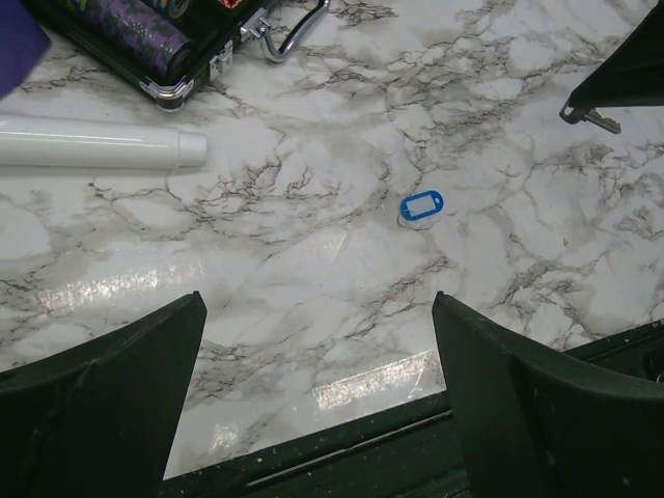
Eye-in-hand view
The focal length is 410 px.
<question>The spot at pixel [385, 206] is how far from the camera (centimetres)? Reply in plain English.</question>
<answer>Depth: 38cm.</answer>
<question>The white cylinder located at [99, 154] is how far from the camera (centimetres)? Reply in plain English.</question>
<answer>Depth: 29cm.</answer>
<question>The spot at pixel [83, 480] is how far from the camera (centimetres)? Reply in plain English.</question>
<answer>Depth: 8cm.</answer>
<question>The spot at pixel [281, 192] is how far from the camera (centimetres)? Reply in plain English.</question>
<answer>Depth: 35cm.</answer>
<question>The spot at pixel [495, 483] is how far from the camera (centimetres)? Reply in plain English.</question>
<answer>Depth: 9cm.</answer>
<question>The spot at pixel [505, 425] is how far from the camera (centimetres)? Reply in plain English.</question>
<answer>Depth: 9cm.</answer>
<question>what depth is the spot at pixel [312, 357] at
Measure in centimetres. Reply in plain English.</question>
<answer>33cm, roughly.</answer>
<question>What's the distance from my viewpoint to the spot at pixel [504, 186] (centimetres)? Reply in plain English.</question>
<answer>It's roughly 43cm from the lens.</answer>
